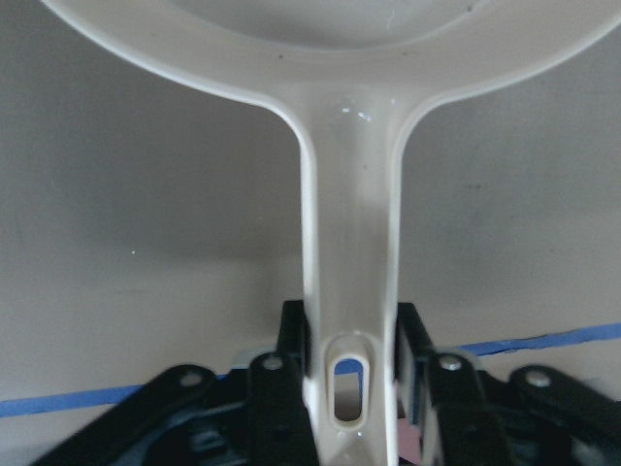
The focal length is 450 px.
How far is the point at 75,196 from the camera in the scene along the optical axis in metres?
0.19

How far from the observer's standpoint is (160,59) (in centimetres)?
13.1

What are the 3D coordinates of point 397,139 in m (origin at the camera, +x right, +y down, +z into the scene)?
(0.026, -0.029, 0.141)

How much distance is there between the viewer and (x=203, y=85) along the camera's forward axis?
13.4cm

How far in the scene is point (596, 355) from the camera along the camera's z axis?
0.25m

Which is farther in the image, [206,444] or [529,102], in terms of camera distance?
[529,102]

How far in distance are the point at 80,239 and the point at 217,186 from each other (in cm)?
6.3

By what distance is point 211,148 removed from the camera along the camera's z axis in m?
0.19

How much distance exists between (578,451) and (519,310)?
5.94 inches

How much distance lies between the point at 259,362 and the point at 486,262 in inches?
6.04

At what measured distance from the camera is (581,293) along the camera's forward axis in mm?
237

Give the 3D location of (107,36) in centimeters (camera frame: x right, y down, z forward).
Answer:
(-5.8, -5.5, 12.5)

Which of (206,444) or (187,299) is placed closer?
(206,444)

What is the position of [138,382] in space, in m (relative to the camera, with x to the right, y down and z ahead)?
(-0.085, 0.072, 0.216)

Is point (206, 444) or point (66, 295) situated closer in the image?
point (206, 444)

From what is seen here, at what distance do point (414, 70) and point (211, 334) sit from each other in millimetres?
146

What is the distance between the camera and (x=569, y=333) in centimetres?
24.4

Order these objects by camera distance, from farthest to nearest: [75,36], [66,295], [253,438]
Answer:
[66,295] → [75,36] → [253,438]

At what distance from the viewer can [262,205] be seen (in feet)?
0.65

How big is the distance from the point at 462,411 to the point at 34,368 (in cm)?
19.9

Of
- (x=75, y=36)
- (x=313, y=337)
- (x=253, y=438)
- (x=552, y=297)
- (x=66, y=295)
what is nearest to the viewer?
(x=253, y=438)

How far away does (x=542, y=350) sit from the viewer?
24.5 cm

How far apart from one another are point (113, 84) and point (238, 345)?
127mm
